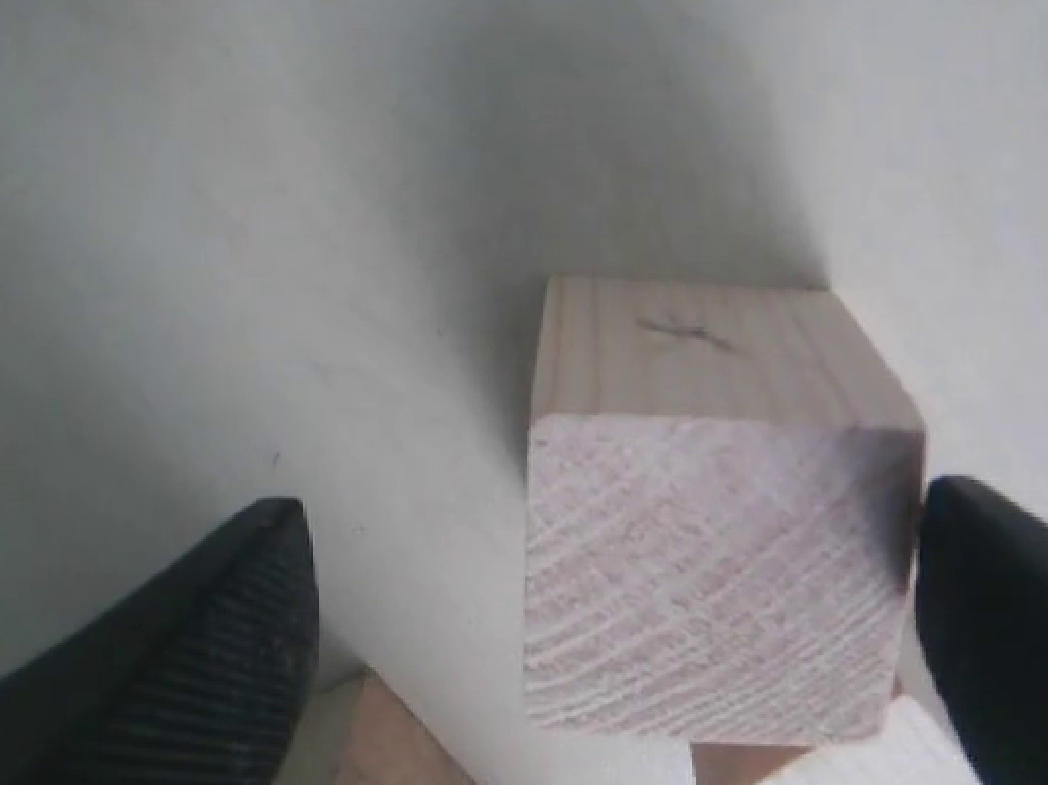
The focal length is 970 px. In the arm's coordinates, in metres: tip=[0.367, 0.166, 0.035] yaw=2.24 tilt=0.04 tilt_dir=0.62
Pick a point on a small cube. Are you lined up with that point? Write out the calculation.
Small cube: pixel (720, 524)
Going straight down, the gripper lands at: (610, 553)
Offset right in the picture ≈ 0.014 m
Offset up in the picture ≈ 0.004 m
Picture right, in the arm's axes = (cos(yaw), sin(yaw)) = (cos(2.24), sin(2.24)) = (-0.620, 0.784)
Picture up, in the arm's axes = (-sin(yaw), cos(yaw)) = (-0.784, -0.620)
Move = offset right × picture right + offset up × picture up = 0.014 × (-0.620, 0.784) + 0.004 × (-0.784, -0.620) = (-0.012, 0.008) m
New position = tip + move = (0.367, 0.166) + (-0.012, 0.008) = (0.355, 0.174) m
Length of the move = √((-0.012)² + 0.008²) = 0.014 m
Lined up (within 0.02 m)? 0.014 < 0.02, so yes
